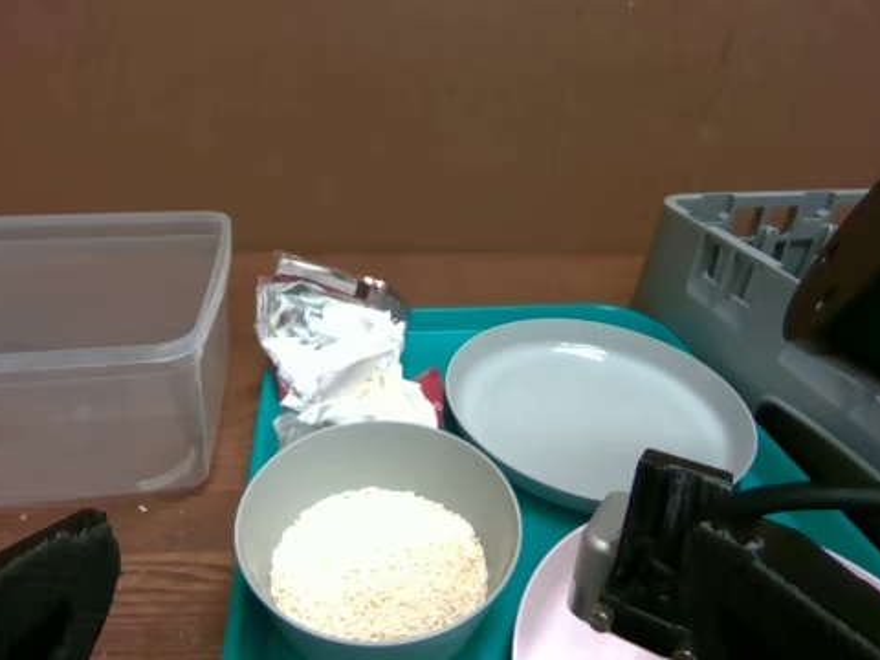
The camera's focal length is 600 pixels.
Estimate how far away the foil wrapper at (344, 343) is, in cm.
38.1
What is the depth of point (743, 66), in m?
0.55
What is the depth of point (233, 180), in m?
0.59
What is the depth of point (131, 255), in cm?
40.8
